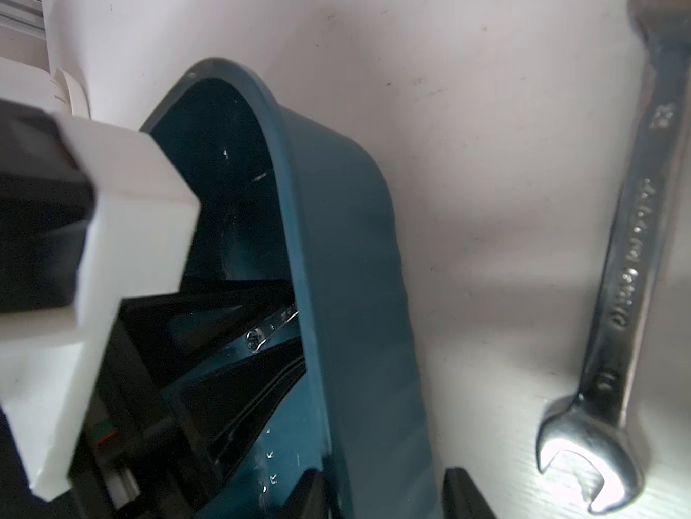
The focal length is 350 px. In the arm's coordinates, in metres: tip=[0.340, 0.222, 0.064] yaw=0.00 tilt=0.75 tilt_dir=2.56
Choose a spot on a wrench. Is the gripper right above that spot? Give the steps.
Wrench: pixel (683, 26)
Going straight down, the gripper lands at: (381, 486)
Gap right in the image ≈ 0.059 m
Gap up in the image ≈ 0.114 m
Image right, in the arm's axes = (cos(yaw), sin(yaw)) = (cos(0.00), sin(0.00)) = (1.000, 0.000)
Image up, in the arm's axes = (-sin(yaw), cos(yaw)) = (0.000, 1.000)
Move = gap right × image right + gap up × image up = 0.059 × (1.000, 0.000) + 0.114 × (0.000, 1.000) = (0.059, 0.114) m
Goal = tip + move = (0.340, 0.222) + (0.059, 0.114) = (0.399, 0.336) m
Length of the move = √(0.059² + 0.114²) = 0.128 m
Lined up (within 0.02 m)? 0.128 ≥ 0.02, so no
